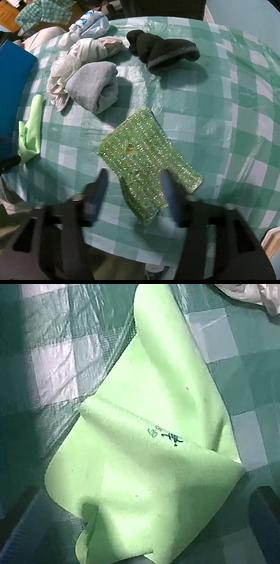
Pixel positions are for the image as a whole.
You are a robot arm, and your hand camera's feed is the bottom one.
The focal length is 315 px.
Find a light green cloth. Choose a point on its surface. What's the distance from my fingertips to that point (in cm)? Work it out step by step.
Where the fingertips would meet: pixel (146, 486), depth ≈ 13.1 cm
Light green cloth: pixel (149, 449), depth ≈ 13.3 cm
Ahead = object depth − fingertip depth = 13.3 − 13.1 = 0.2 cm
Right of the fingertips ≈ 0.1 cm
Down from the fingertips ≈ -1.6 cm
Distance = √(ahead² + right² + down²) = √(0.2² + 0.1² + (-1.6)²) = 1.6 cm
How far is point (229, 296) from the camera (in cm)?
16.1
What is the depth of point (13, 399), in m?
0.15
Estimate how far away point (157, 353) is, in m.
0.15
